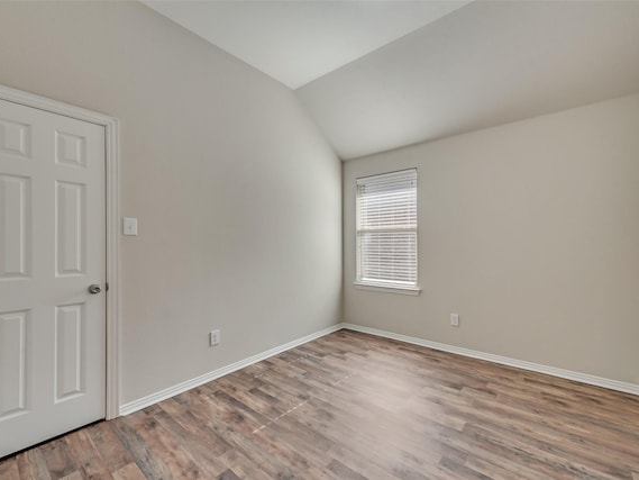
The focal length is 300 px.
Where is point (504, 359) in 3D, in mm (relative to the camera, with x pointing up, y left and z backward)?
(-1132, -1768, -2766)

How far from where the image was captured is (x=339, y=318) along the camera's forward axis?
4.08m

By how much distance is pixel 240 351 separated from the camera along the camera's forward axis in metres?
2.86

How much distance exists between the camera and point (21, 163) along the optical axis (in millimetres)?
1764

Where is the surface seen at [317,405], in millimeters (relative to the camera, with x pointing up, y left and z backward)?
(-1189, 10, -2162)

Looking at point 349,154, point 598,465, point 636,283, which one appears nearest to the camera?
point 598,465

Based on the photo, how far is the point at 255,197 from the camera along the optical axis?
2.95 m

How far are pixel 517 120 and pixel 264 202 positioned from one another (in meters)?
2.52

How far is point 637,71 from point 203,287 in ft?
12.1

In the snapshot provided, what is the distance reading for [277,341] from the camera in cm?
321

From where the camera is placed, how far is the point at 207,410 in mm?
2127

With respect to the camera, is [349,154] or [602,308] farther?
[349,154]

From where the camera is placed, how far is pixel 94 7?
198 centimetres

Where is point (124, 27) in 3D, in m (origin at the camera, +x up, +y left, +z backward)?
(1.45, 1.33, -2.12)

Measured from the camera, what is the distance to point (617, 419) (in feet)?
6.08

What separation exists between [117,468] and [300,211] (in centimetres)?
251

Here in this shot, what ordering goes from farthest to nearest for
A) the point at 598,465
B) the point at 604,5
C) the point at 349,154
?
the point at 349,154 → the point at 604,5 → the point at 598,465

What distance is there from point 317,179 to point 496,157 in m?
1.94

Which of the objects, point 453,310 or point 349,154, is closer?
point 453,310

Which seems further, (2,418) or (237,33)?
(237,33)

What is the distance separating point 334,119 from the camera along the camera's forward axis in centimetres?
346

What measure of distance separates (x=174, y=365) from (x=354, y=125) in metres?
2.95

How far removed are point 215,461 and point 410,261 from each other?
8.65 ft
